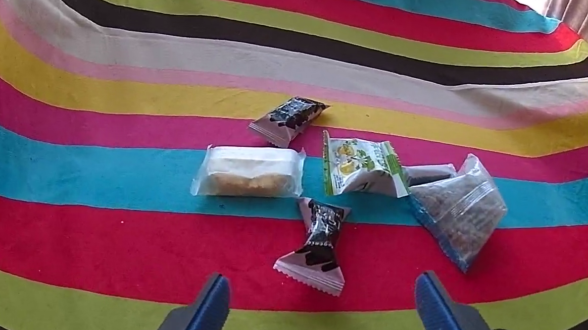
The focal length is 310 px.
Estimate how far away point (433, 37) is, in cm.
43.3
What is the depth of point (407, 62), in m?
0.406
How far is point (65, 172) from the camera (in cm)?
20.3
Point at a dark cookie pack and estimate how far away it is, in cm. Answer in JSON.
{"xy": [317, 241], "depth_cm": 17.4}
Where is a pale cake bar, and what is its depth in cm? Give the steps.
Pixel: (250, 172)
Endpoints: (198, 170), (302, 173)
Apparent span = sqrt((302 - 198)^2 + (173 - 170)^2) = 104 px
Actual span: about 7.6 cm
Distance from the camera = focal length * actual span / apparent span = 310 * 7.6 / 104 = 22.7 cm
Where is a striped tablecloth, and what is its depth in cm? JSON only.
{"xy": [73, 230], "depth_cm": 17.7}
